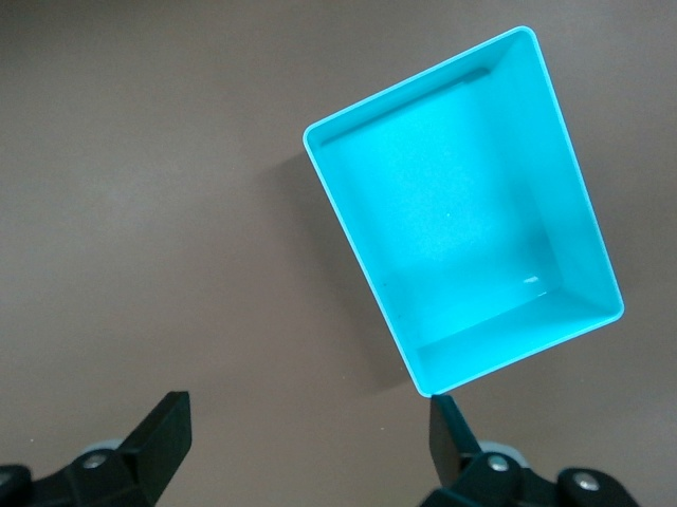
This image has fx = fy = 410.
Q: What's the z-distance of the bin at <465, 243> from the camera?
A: 52 cm
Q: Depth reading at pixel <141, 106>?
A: 49 cm
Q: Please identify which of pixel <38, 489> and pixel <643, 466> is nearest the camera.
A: pixel <38, 489>
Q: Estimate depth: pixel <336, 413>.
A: 56 cm
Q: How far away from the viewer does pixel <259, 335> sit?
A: 54 cm
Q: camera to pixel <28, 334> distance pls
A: 55 cm
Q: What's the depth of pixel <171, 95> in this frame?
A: 49 cm
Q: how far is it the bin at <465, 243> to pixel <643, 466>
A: 42 cm
